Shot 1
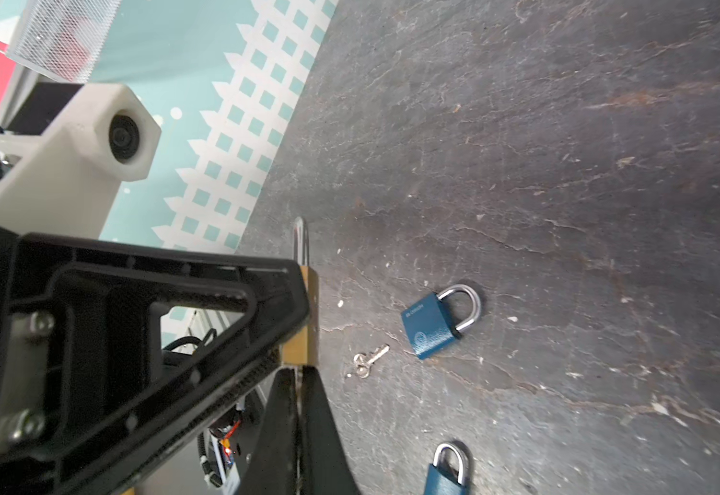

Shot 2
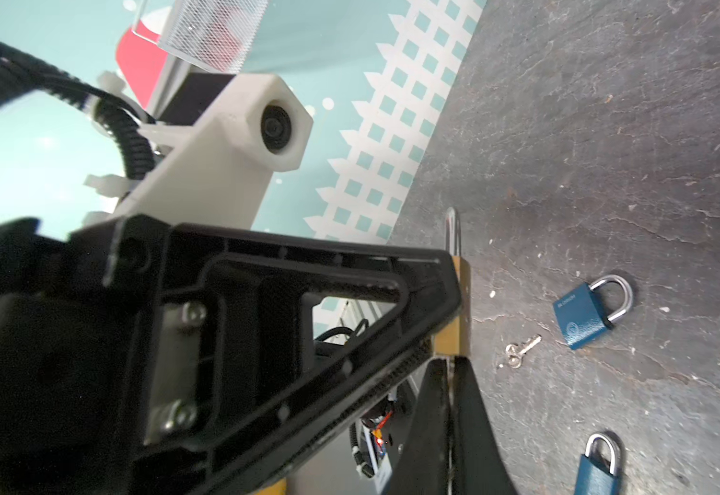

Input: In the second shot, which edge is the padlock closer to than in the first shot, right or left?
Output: right
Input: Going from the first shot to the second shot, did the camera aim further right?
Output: no
